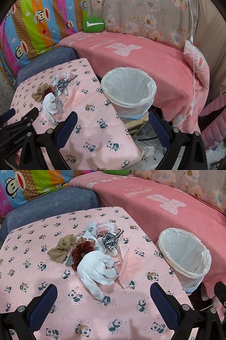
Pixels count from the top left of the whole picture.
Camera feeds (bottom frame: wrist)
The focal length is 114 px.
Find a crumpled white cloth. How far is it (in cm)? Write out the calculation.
Location: (97, 271)
Edges: (86, 287), (108, 255)
Span in the image = √((108 − 86)² + (287 − 255)²) = 39 px
True span ≈ 8.8 cm
Depth = focal length × true span / span in the image = 114 × 8.8 / 39 = 25.7 cm
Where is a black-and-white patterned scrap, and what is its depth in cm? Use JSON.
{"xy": [110, 242], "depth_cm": 31.2}
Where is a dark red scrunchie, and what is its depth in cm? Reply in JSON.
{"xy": [81, 250], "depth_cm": 30.9}
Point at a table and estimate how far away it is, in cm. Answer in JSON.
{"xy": [27, 278], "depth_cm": 28.7}
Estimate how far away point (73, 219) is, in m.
0.49
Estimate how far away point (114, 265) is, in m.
0.24
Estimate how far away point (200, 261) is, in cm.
34.1
